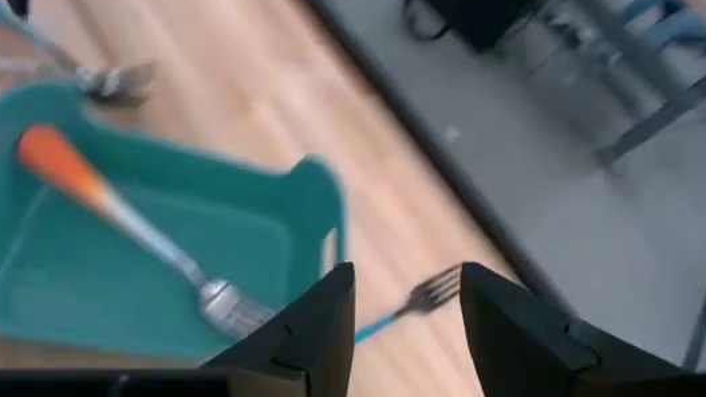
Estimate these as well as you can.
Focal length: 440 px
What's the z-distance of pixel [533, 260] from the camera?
~18.0 inches
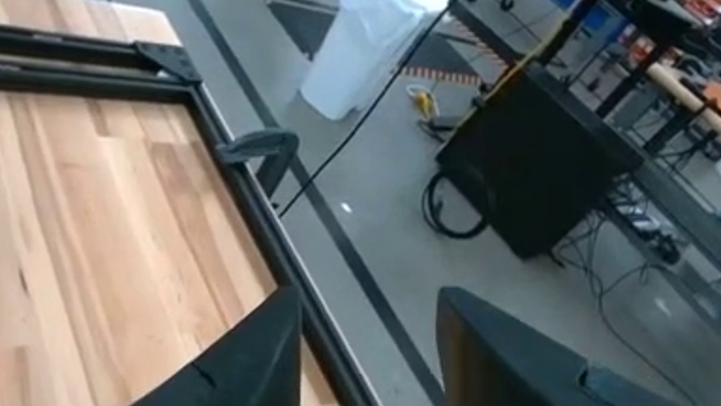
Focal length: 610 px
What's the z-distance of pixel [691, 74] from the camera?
~99.2 inches
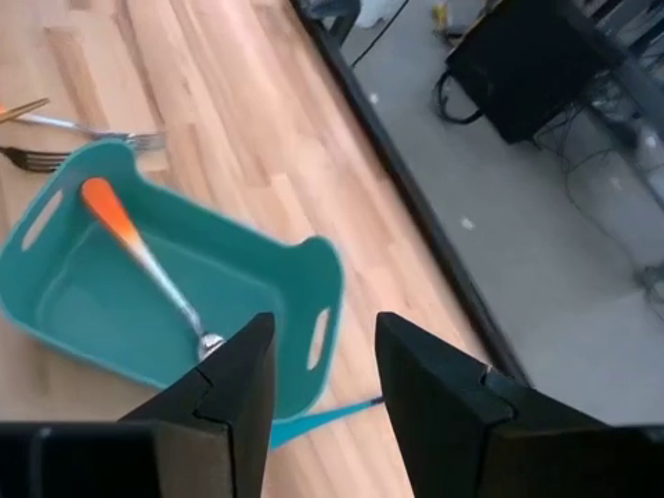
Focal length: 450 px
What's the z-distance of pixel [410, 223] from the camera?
~20.5 inches
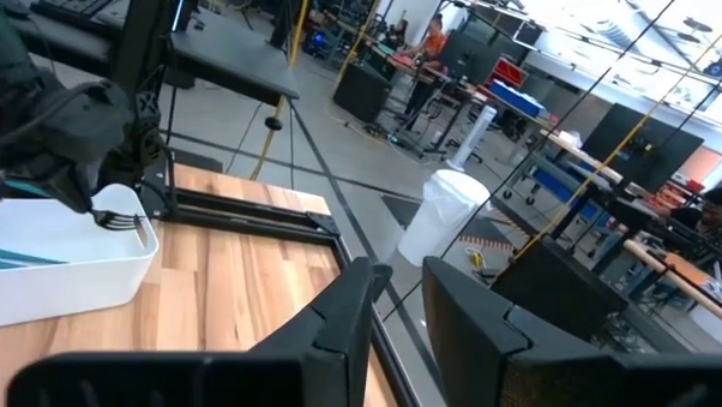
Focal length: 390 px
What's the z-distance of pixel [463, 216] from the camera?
~92.2 inches
